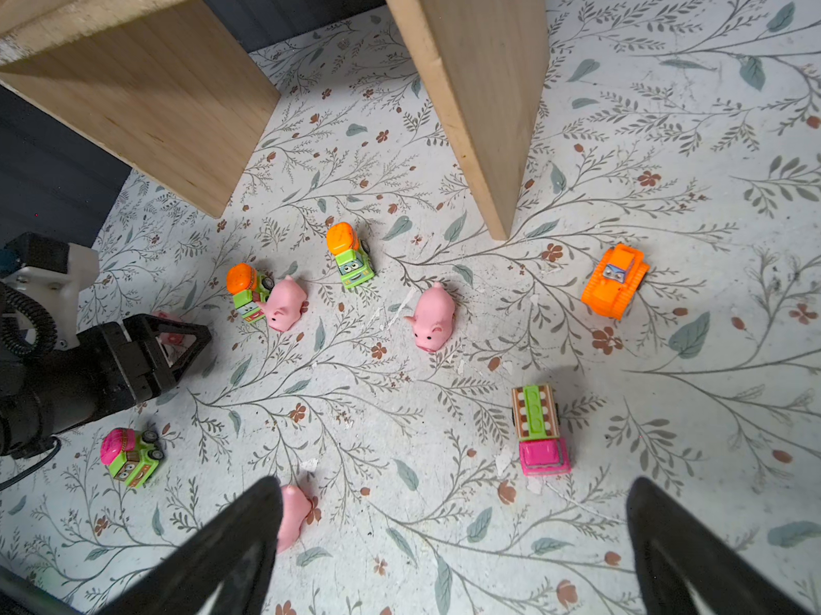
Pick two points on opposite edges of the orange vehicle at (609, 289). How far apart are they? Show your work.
Actual size ~ 4.5 cm
Edges: (597, 313), (633, 249)
Size in the image = sqrt((633 - 597)**2 + (313 - 249)**2) = 73 px
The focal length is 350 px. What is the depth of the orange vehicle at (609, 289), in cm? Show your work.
Distance from the camera = focal length * actual size / size in the image = 350 * 4.5 / 73 = 21.6 cm
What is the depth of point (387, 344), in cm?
29.8
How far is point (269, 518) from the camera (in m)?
0.087
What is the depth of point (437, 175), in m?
0.346
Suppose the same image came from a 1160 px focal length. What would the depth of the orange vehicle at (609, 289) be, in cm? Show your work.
Distance from the camera = focal length * actual size / size in the image = 1160 * 4.5 / 73 = 71.5 cm
